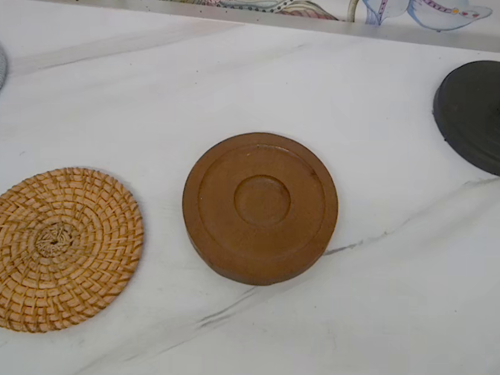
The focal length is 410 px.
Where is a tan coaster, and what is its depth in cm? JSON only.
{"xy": [56, 242], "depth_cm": 26.2}
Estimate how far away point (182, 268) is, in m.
0.265
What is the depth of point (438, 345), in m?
0.254
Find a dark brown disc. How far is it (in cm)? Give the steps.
Position in the image: (261, 207)
Edges: (187, 227), (334, 188)
Span in pixels = sqrt((334 - 187)^2 + (227 - 188)^2) = 152 px
Physical span ≈ 10.7 cm
Depth = focal length * physical span / span in pixels = 410 * 10.7 / 152 = 28.9 cm
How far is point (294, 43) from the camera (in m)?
0.380
